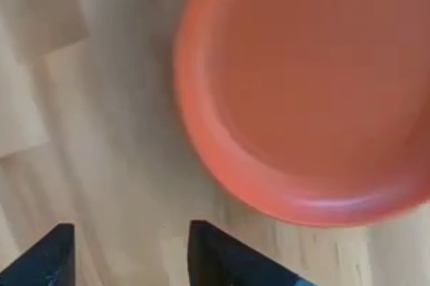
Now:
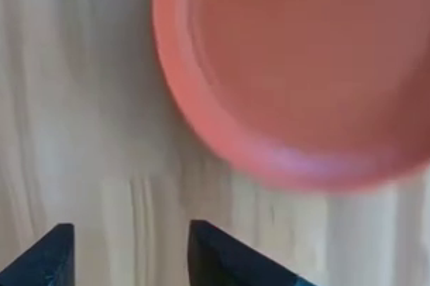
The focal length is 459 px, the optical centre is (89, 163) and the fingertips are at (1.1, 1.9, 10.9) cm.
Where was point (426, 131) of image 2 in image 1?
out of view
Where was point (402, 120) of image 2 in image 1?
[422, 152]
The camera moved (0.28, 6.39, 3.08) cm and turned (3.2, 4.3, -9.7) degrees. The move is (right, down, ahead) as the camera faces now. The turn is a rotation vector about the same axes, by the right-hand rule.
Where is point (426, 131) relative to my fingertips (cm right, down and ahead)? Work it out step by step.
In image 1: out of view, so can't triangulate
Depth by eye ≈ 24.3 cm
Right of the camera ≈ 18.1 cm
Down from the camera ≈ -1.7 cm
Offset = (right, down, depth) - fingertips = (18.1, -1.7, 24.3) - (1.1, 1.9, 10.9) = (17.0, -3.6, 13.4) cm
Between the fingers? no
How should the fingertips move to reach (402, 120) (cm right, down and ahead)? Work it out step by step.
In image 1: (422, 152)
Lens distortion: small
Corrected for the turn = (422, 152) rotated by (-3.2, -4.3, 9.7) degrees = (368, 228)
Shift in y = 228 - 120 = 108 px
Pixels from centre = 228 - 163 = 65 px
Depth = (focal length · move down - pixels from centre · move ahead) / shift = (459 · 6.39 - 65 · 3.08) / 108 = (2933.01 - 200.2) / 108 = 2732.81 / 108 = 25.3 cm
Right of the camera ≈ 17.4 cm
Down from the camera ≈ -2.4 cm
Offset = (right, down, depth) - fingertips = (17.4, -2.4, 25.3) - (1.1, 1.9, 10.9) = (16.3, -4.3, 14.4) cm
Between the fingers? no
